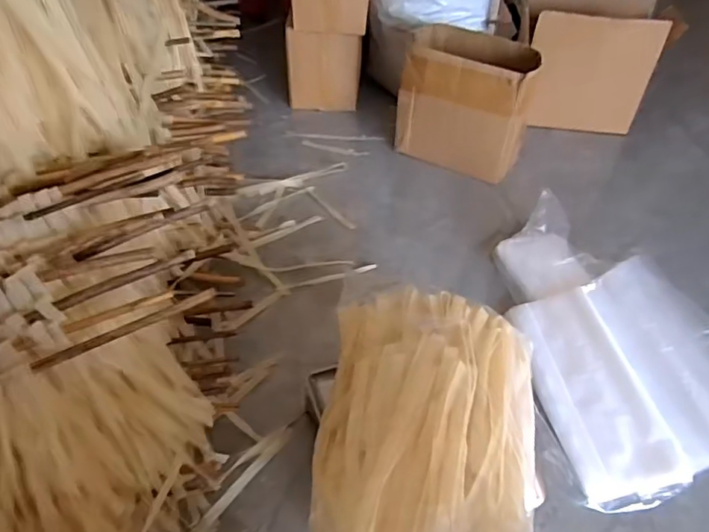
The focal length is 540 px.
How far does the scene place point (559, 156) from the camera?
165.7 centimetres

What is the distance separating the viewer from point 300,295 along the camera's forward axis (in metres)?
1.21

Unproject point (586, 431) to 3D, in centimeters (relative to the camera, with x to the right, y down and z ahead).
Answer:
(44.3, 31.4, 95.3)

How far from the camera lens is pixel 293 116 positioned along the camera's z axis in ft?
6.03

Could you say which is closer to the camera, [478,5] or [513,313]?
[513,313]

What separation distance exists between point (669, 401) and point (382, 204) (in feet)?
2.91

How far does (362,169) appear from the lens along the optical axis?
162.5 centimetres

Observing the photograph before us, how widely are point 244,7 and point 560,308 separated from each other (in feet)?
6.42

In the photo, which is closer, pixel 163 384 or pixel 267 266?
pixel 163 384

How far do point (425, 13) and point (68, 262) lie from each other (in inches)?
53.70

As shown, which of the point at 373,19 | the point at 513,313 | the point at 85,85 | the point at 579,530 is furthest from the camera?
the point at 373,19

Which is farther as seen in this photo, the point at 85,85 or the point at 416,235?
the point at 416,235

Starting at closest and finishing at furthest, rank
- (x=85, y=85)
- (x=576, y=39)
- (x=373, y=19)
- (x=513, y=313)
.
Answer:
(x=85, y=85)
(x=513, y=313)
(x=576, y=39)
(x=373, y=19)

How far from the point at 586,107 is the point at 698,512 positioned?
135.4cm

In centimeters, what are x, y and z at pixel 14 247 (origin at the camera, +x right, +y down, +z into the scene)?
(-47.3, -2.0, 80.5)

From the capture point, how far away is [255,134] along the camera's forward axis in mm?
1821

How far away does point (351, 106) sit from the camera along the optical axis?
70.90 inches

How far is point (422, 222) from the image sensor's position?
4.952 feet

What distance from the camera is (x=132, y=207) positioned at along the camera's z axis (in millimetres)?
1070

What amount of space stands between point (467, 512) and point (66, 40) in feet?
3.30

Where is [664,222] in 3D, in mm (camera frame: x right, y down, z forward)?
(870, -118, 1454)

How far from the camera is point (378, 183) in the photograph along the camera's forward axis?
1591 millimetres

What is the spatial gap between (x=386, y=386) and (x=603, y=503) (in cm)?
50.9
